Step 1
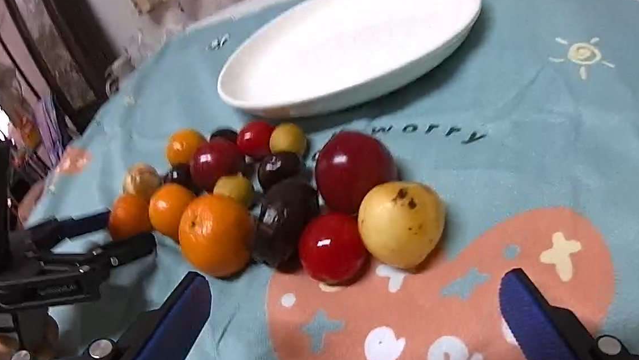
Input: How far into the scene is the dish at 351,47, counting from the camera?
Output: 31.7 cm.
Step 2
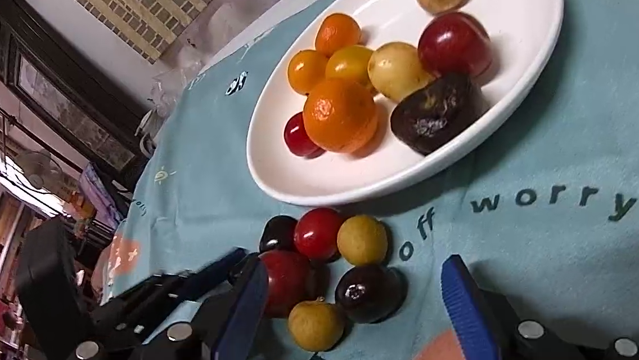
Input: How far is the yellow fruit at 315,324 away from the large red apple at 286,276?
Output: 3.2 cm.
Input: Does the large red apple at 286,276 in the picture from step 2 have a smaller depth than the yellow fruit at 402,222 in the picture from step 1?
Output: No.
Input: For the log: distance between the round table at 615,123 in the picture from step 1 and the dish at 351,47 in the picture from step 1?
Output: 24.6 cm.
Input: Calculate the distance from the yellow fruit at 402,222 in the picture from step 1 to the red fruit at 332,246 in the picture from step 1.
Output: 3.3 cm.
